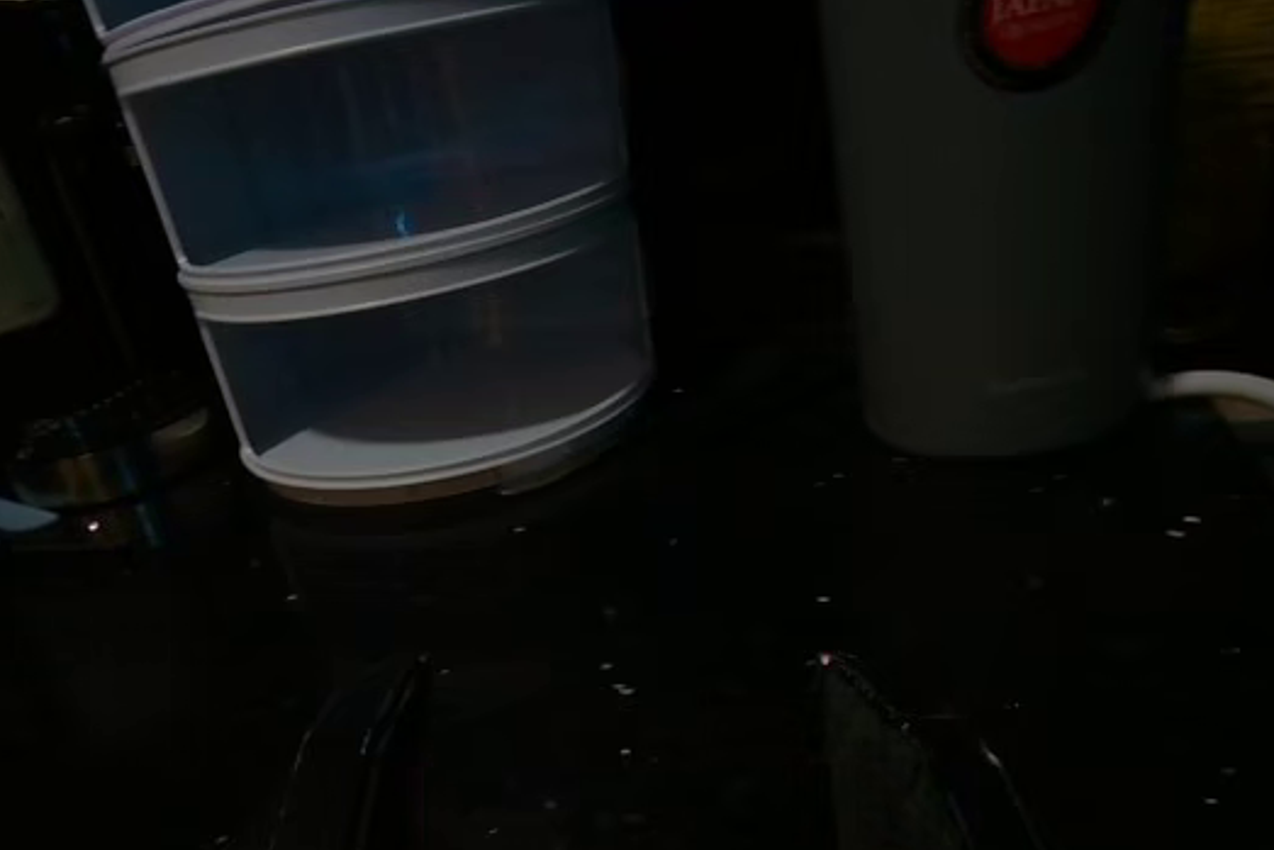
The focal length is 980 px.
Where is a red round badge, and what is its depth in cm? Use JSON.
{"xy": [1034, 30], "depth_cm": 31.4}
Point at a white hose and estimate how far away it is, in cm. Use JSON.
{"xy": [1197, 383], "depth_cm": 41.1}
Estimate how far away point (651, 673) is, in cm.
32.3
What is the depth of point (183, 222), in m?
0.46
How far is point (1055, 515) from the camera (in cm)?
35.8
